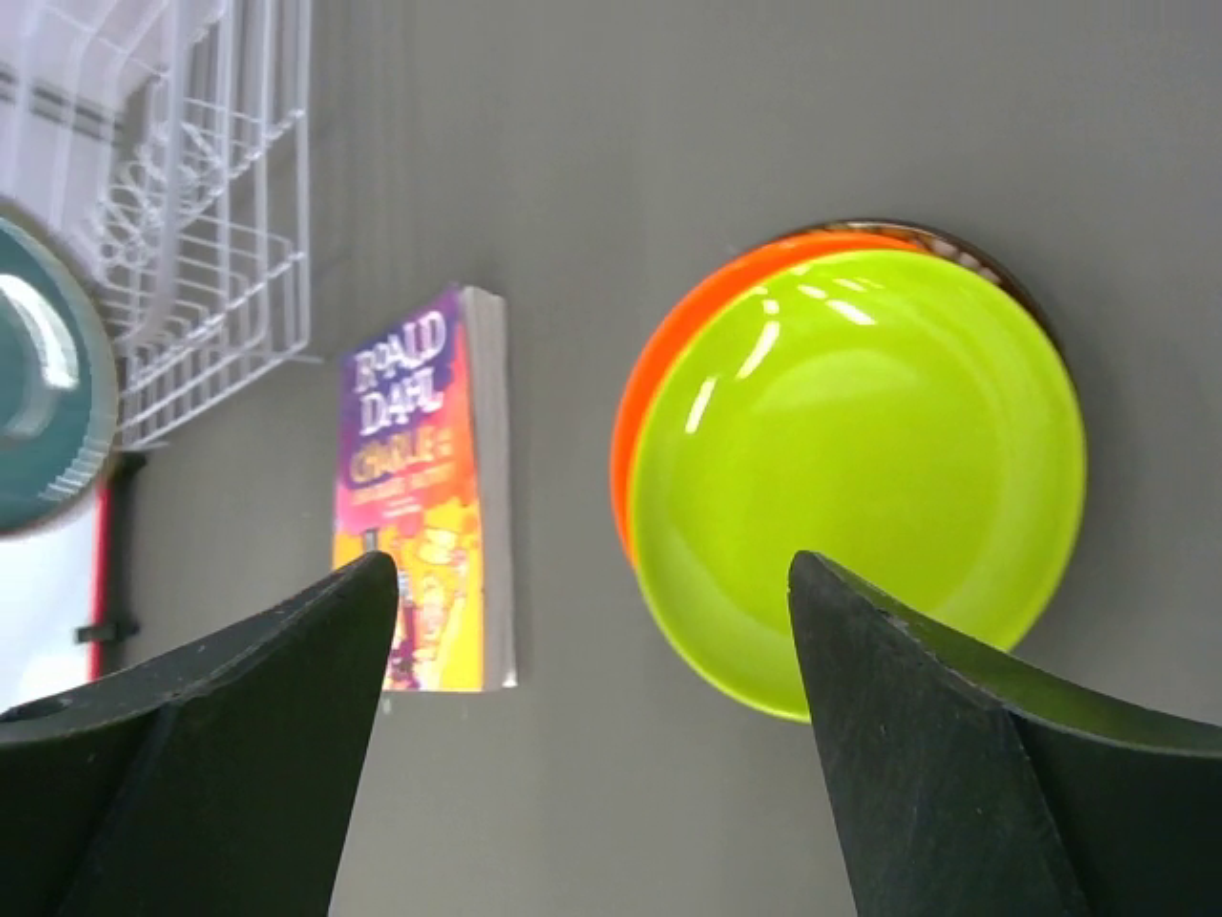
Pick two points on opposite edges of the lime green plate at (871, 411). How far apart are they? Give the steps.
True size ≈ 14.7 cm
Edges: (637, 550), (1073, 398)
Apparent size = √((1073 − 637)² + (550 − 398)²) = 462 px
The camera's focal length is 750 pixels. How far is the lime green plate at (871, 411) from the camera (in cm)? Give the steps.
Distance from the camera = focal length × true size ÷ apparent size = 750 × 14.7 ÷ 462 = 23.9 cm
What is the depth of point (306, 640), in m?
0.103
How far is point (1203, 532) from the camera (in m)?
0.202
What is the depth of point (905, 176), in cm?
26.8
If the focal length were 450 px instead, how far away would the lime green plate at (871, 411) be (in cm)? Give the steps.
Distance from the camera = focal length × true size ÷ apparent size = 450 × 14.7 ÷ 462 = 14.3 cm
